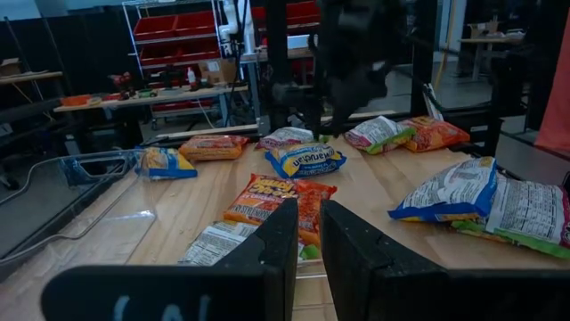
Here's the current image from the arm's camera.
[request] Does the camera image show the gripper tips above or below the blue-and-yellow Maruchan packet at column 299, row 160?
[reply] The gripper tips appear below the blue-and-yellow Maruchan packet at column 299, row 160 in the camera image.
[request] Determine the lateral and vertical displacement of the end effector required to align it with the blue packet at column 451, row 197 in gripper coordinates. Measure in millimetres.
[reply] Aligning the claw with the blue packet at column 451, row 197 in the gripper's frame takes 188 mm to the right and 101 mm down.
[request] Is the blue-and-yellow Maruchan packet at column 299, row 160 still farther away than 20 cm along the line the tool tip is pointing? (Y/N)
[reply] Y
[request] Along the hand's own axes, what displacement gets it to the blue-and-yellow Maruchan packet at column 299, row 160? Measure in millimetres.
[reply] It's 11 mm to the right, 119 mm down and 395 mm forward in the gripper's frame.
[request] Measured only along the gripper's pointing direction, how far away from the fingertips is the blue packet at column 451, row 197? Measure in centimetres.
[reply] 21.4 cm ahead.
